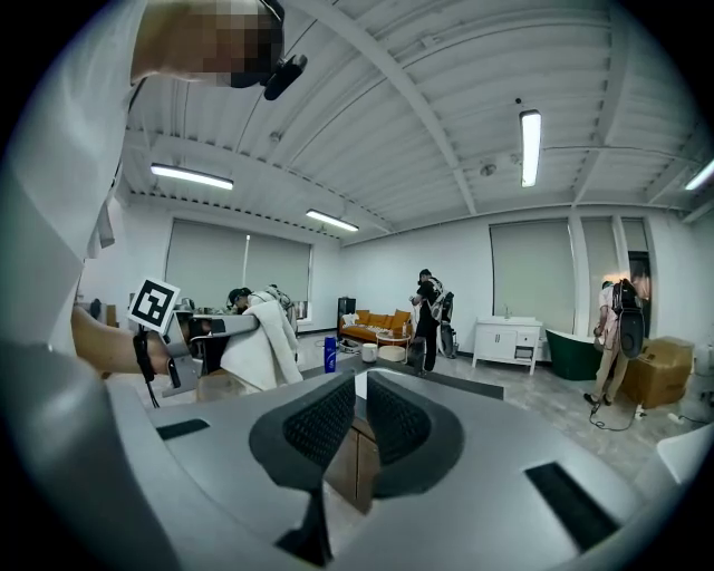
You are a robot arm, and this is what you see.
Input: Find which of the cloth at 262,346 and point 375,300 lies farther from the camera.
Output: Point 375,300, by depth.
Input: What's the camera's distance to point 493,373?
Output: It's roughly 2078 mm from the lens.
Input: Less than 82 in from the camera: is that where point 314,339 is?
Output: No.
